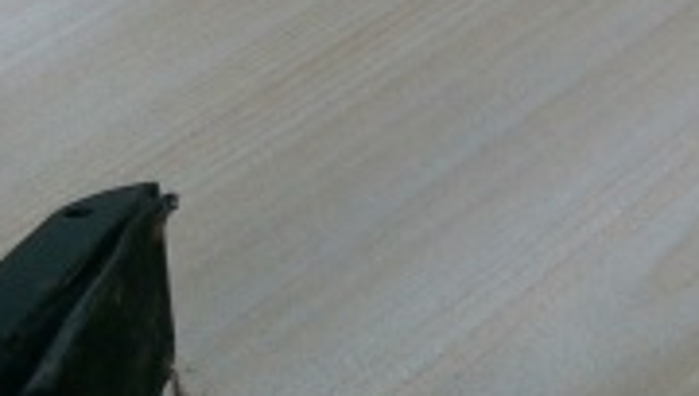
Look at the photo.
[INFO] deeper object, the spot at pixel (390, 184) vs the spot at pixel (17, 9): The spot at pixel (17, 9)
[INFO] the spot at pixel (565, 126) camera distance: 16.5 centimeters
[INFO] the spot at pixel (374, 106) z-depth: 17.3 centimeters
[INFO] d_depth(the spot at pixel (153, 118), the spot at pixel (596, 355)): 3.9 centimeters
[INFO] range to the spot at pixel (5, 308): 7.4 centimeters
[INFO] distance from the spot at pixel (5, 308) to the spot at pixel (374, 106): 10.8 centimeters
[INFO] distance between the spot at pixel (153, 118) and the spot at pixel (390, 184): 5.3 centimeters
